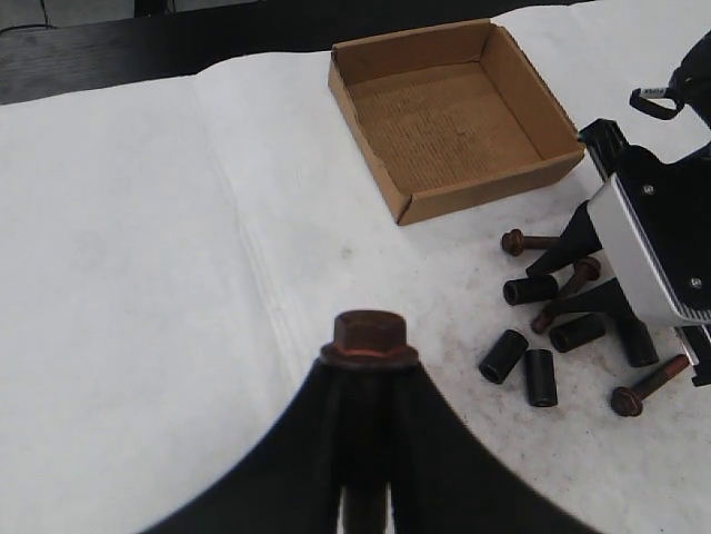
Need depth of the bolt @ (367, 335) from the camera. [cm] roughly 10.9 cm
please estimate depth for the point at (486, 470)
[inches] roughly 3.0 in
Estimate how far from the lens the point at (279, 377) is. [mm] roughly 338 mm
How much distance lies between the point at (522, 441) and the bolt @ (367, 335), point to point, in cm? roughly 27.5 cm
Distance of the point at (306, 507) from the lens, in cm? roughly 6.5 cm
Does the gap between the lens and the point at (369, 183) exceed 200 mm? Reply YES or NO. YES
